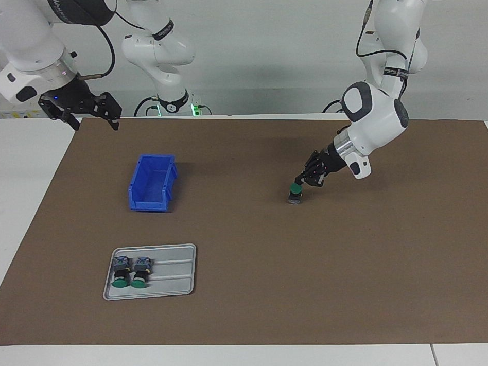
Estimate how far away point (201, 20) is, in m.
1.544
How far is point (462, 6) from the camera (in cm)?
153.6
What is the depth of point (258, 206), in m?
1.014
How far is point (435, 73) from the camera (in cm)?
184.6
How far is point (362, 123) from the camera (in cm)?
75.7
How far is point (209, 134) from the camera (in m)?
1.200
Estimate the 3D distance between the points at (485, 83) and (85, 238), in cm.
221.9
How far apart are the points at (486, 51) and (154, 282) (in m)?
2.000
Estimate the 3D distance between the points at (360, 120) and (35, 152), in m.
1.117
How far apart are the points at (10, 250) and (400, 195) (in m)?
1.190
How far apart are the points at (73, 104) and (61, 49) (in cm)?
11.0
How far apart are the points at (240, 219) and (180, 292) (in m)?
0.271
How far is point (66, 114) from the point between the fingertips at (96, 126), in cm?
7.6
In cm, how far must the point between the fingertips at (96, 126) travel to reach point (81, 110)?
8.5
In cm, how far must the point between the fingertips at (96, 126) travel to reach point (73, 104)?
12.4
